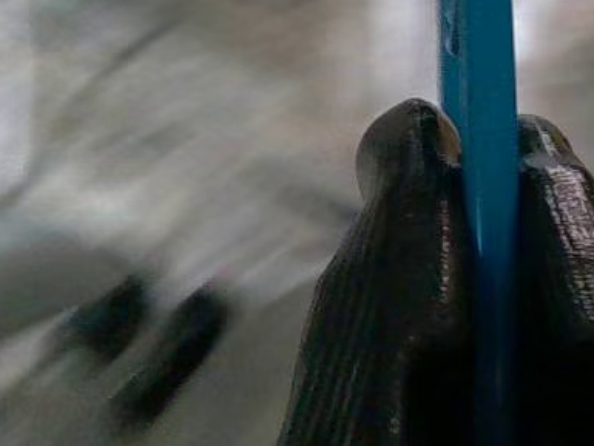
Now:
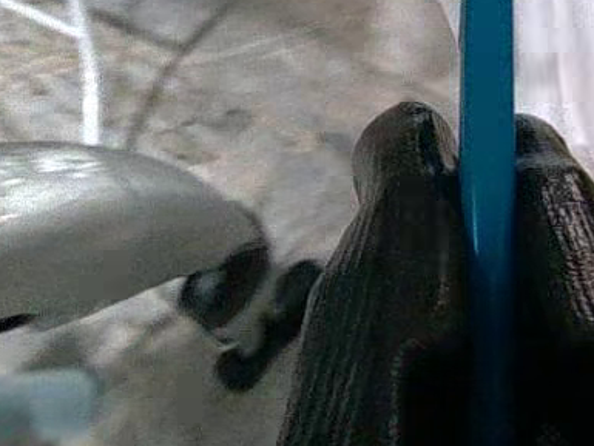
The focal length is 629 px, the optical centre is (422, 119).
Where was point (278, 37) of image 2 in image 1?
[211, 61]
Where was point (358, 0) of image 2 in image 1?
[291, 34]
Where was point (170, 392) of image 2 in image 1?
[53, 435]
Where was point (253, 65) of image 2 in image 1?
[177, 91]
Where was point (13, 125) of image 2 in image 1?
out of view
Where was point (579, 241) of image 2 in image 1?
on the gripper
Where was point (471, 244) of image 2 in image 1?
on the gripper
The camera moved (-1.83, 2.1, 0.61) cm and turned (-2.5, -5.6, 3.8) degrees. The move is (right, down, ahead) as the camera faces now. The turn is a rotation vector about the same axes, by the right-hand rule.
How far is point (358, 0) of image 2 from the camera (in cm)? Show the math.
Same point in image 1: (291, 34)
Lens distortion: small
Without the rotation = (291, 34) rotated by (2.5, 5.6, -3.8) degrees = (347, 14)
Shift in y = 14 - 0 = 14 px
Pixels from centre = 14 - 119 = -105 px
Depth = (focal length * move down - pixels from centre * move ahead) / shift = (629 * 2.1 - (-105) * 0.61) / 14 = (1320.9 - (-64.05)) / 14 = 1384.95 / 14 = 98.9 cm
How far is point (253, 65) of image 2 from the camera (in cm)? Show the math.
Same point in image 1: (177, 91)
Lens distortion: small
Without the rotation = (177, 91) rotated by (2.5, 5.6, -3.8) degrees = (243, 79)
Shift in y = 79 - 65 = 14 px
Pixels from centre = 79 - 119 = -40 px
Depth = (focal length * move down - pixels from centre * move ahead) / shift = (629 * 2.1 - (-40) * 0.61) / 14 = (1320.9 - (-24.4)) / 14 = 1345.3 / 14 = 96.1 cm
